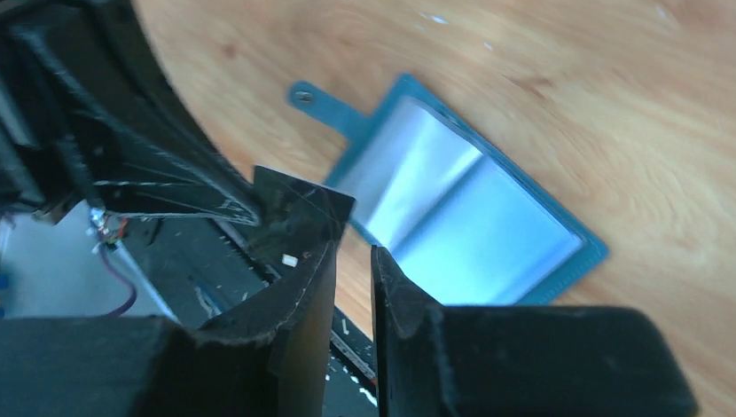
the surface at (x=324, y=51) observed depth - 29 centimeters
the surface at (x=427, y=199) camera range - 24 centimeters
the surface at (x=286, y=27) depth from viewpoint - 30 centimeters
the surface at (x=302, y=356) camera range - 9 centimeters
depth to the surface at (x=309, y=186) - 19 centimeters
